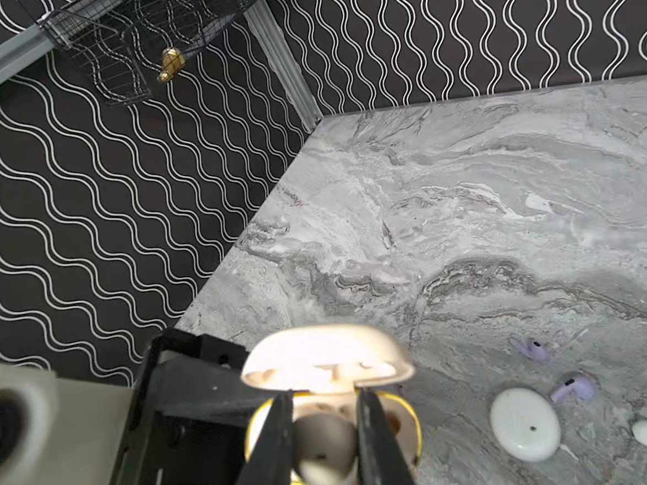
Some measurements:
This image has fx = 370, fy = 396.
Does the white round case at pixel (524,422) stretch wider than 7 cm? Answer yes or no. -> no
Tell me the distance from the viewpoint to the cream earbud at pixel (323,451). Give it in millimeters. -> ~75 mm
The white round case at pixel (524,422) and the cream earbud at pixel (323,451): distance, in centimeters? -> ~28.6 cm
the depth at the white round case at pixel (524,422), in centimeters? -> ~28.7 cm
